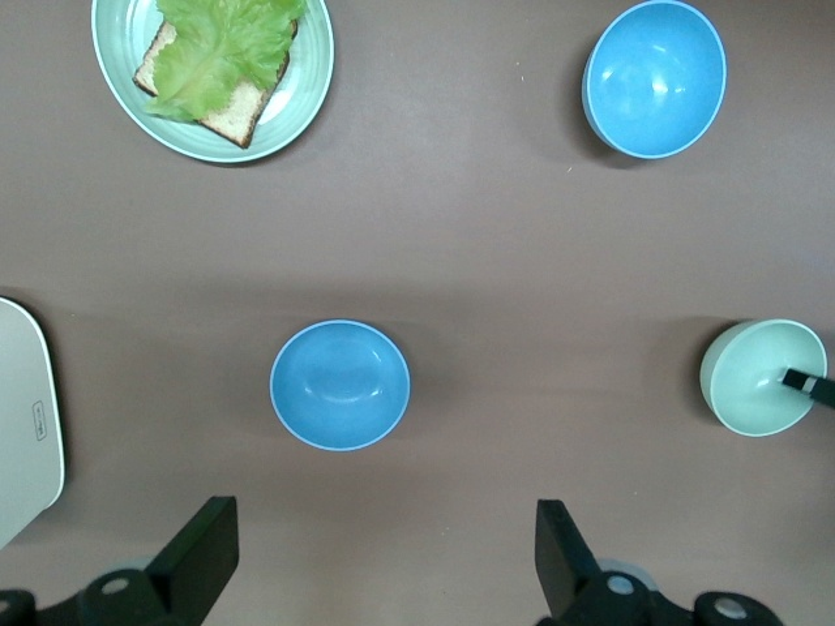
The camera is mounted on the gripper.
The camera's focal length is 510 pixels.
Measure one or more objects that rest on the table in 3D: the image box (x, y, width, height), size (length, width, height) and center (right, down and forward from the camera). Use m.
blue bowl: [270, 320, 141, 131]; [0.133, 0.130, 0.034]; [-0.078, 0.072, 0.523] m
mint green bowl: [701, 320, 126, 117]; [0.148, 0.133, 0.039]; [0.385, 0.069, 0.567] m

